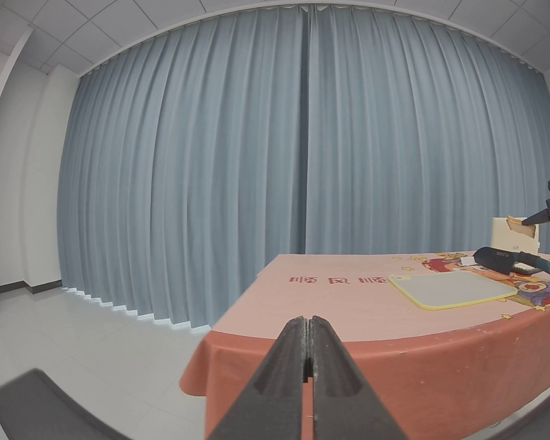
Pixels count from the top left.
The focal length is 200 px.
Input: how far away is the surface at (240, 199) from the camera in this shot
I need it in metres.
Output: 1.354 m
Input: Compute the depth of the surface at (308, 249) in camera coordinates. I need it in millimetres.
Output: 1223 mm
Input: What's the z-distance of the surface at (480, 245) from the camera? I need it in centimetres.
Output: 102.4 cm
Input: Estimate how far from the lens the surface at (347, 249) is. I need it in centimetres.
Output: 123.3 cm
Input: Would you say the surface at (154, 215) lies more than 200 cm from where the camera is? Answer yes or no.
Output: No
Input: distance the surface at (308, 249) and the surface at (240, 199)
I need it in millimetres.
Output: 570 mm
